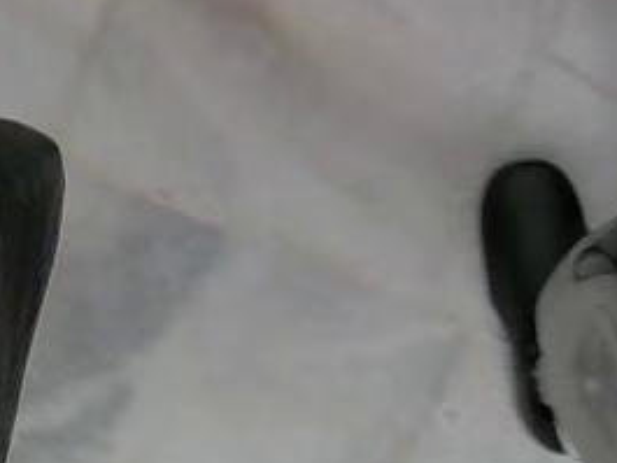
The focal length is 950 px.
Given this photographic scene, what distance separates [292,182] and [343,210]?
0.039 metres

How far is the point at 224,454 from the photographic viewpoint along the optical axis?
0.679 m

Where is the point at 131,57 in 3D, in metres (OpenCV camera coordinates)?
(-0.119, -0.117, 0.626)

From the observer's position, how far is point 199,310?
0.659 meters

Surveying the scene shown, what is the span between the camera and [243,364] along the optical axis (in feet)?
2.181

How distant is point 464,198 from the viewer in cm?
62.8

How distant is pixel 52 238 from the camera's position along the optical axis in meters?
0.103

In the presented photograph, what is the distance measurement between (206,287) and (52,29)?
20.3 centimetres

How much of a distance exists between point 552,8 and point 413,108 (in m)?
0.110

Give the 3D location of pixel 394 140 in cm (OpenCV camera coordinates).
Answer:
(5.6, -6.0, 62.5)

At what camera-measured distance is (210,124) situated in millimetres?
632

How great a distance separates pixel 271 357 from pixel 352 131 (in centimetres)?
16.4

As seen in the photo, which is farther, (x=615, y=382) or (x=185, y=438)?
(x=185, y=438)

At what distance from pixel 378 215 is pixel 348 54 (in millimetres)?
108

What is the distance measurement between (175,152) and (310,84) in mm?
102

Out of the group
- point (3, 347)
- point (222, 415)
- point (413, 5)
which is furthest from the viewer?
point (222, 415)

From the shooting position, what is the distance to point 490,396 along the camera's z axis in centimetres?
65.5

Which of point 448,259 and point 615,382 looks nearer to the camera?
point 615,382

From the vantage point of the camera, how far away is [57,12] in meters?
0.623

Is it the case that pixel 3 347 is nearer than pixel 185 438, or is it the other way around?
pixel 3 347

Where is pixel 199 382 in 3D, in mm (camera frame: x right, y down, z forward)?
(-76, 102, 670)

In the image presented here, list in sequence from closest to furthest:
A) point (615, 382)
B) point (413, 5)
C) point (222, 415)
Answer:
point (615, 382)
point (413, 5)
point (222, 415)

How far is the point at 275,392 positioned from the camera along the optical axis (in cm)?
66.7
